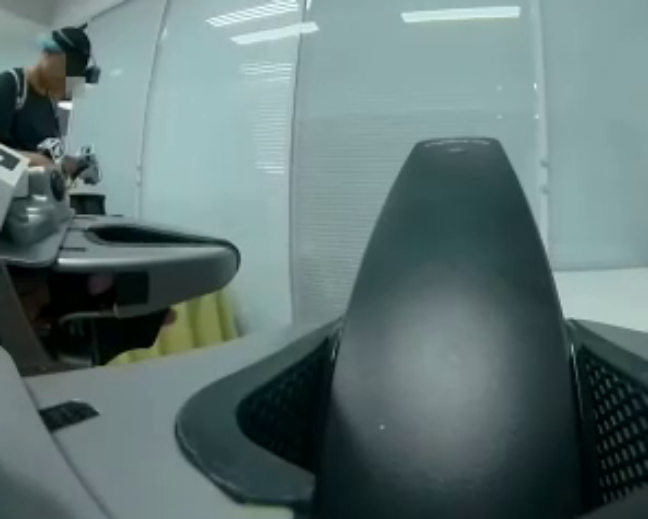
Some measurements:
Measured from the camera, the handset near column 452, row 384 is 79 millimeters away.
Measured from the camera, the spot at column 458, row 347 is 84 millimeters away.
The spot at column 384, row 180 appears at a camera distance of 1272 millimeters.
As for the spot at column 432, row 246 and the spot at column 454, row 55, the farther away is the spot at column 454, row 55.
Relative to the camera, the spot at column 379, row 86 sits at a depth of 1201 millimeters.
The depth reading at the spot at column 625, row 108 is 765 millimeters.
